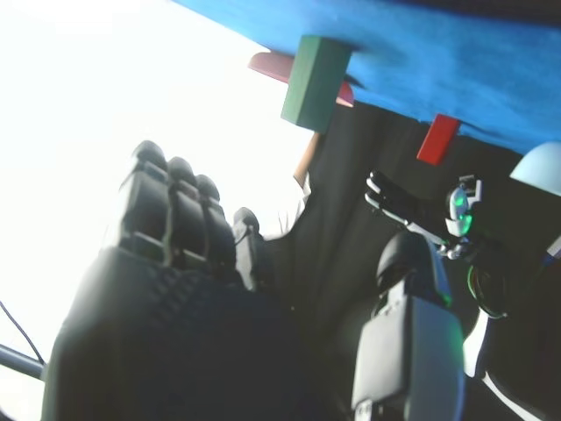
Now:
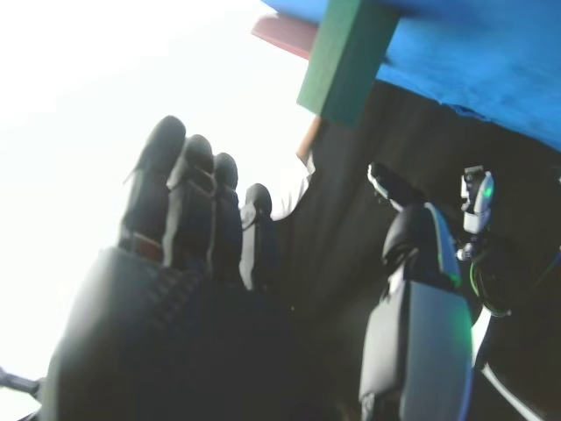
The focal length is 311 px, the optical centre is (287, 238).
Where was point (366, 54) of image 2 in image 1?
[329, 77]
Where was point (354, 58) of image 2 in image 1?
[319, 80]
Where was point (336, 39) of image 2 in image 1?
[305, 67]
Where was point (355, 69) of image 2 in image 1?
[321, 89]
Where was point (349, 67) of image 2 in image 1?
[316, 87]
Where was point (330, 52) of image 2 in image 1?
[302, 77]
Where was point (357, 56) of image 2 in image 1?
[321, 79]
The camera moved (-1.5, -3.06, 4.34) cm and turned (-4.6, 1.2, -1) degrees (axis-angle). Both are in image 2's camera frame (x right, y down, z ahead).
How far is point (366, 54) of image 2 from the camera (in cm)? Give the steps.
In image 1: (329, 77)
Lens distortion: too large to triangulate
Depth ≈ 15.7 cm
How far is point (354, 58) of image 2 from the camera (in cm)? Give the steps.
In image 1: (319, 80)
Lens distortion: too large to triangulate
Depth ≈ 15.7 cm
